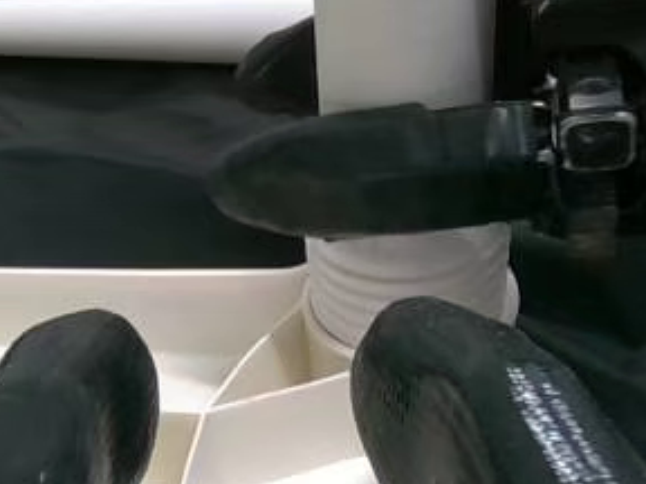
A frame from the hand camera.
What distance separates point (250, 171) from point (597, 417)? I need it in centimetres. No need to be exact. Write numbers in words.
thirteen centimetres
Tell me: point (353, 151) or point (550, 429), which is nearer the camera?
point (550, 429)
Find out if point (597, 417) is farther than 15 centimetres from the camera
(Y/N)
N
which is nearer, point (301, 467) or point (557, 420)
point (557, 420)
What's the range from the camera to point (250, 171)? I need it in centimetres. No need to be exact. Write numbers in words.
twenty centimetres
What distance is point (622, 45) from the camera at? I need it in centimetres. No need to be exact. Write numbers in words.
eighteen centimetres
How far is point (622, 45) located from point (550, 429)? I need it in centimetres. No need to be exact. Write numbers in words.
thirteen centimetres
